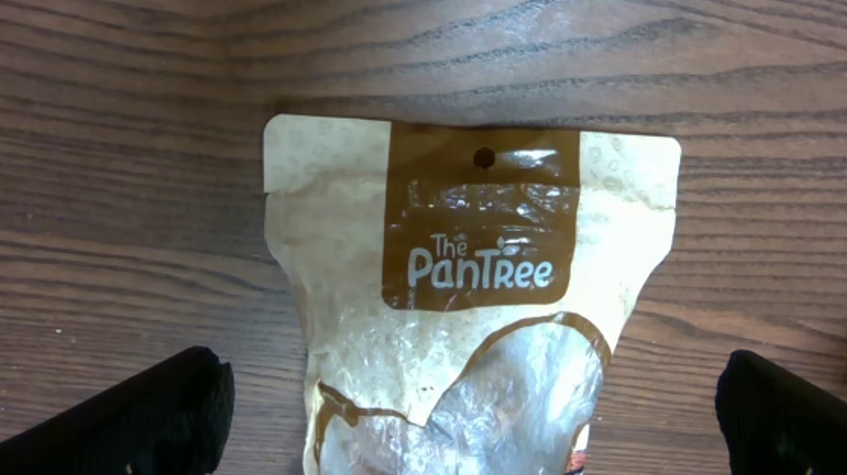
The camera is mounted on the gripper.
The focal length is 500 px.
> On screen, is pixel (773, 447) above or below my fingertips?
Below
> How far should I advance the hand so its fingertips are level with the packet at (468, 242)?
About 78 millimeters
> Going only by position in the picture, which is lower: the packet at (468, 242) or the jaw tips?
The jaw tips
